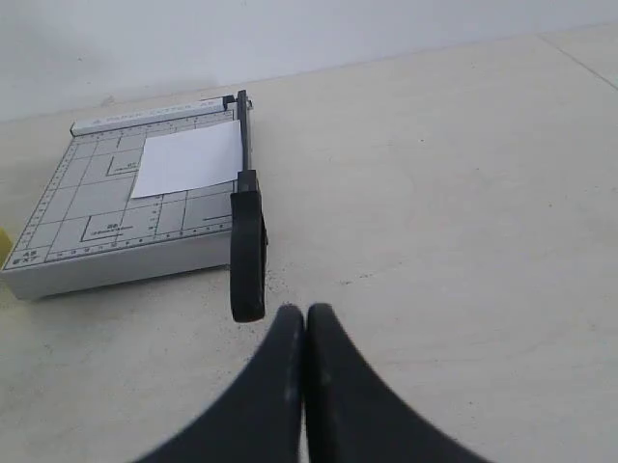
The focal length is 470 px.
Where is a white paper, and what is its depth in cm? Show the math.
Position in the image: (198, 158)
Opposite edges: (138, 170), (241, 149)
Apparent size = sqrt((241 - 138)**2 + (170 - 149)**2) = 105 px
True size ~ 9.6 cm
Depth = focal length * true size / apparent size = 470 * 9.6 / 105 = 43.0 cm
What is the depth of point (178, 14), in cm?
59.7
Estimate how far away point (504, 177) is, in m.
0.419
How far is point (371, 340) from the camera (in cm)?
30.8
